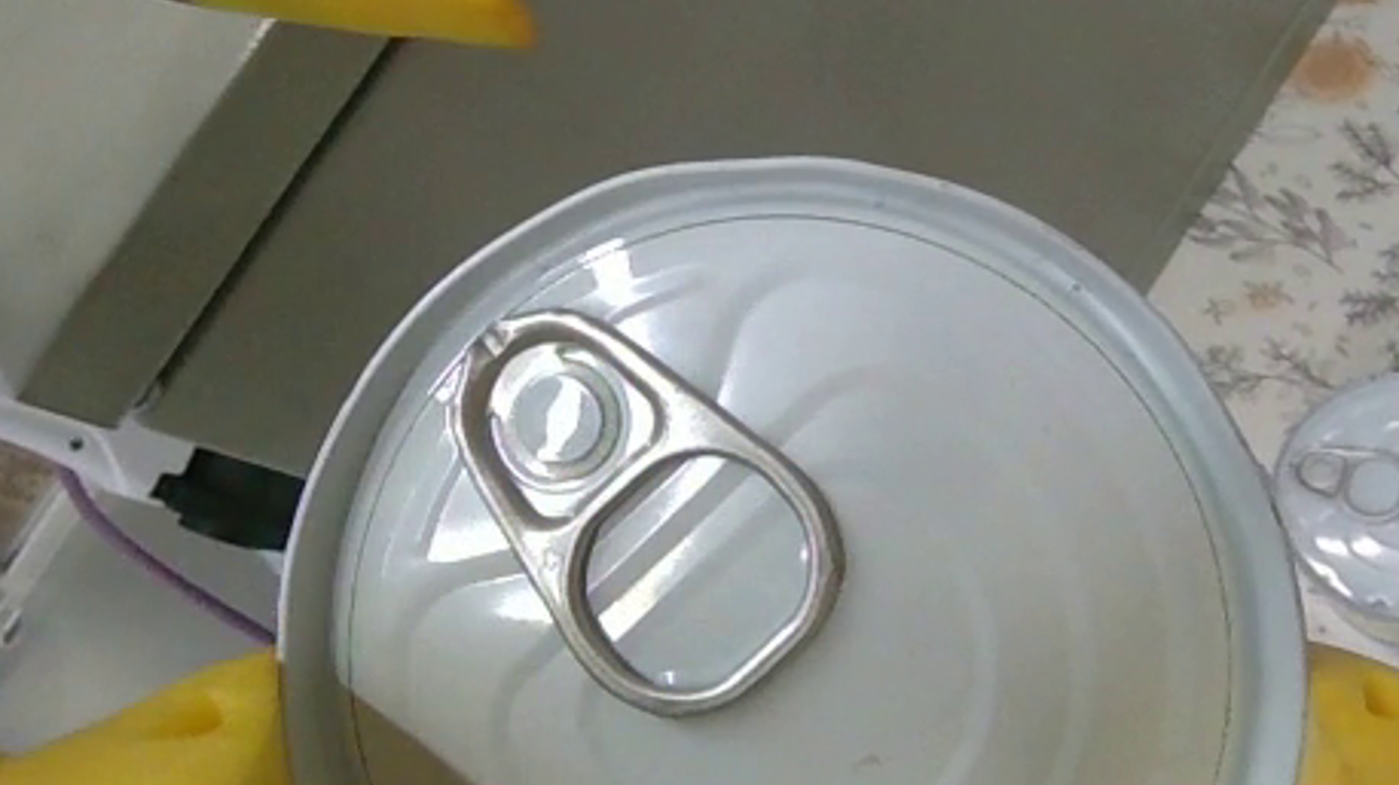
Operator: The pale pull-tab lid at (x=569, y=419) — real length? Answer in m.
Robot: 0.033 m end to end.
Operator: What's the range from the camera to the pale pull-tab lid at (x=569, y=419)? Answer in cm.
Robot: It's 8.8 cm away.
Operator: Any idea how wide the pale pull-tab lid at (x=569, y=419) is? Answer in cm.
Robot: It measures about 1.9 cm.
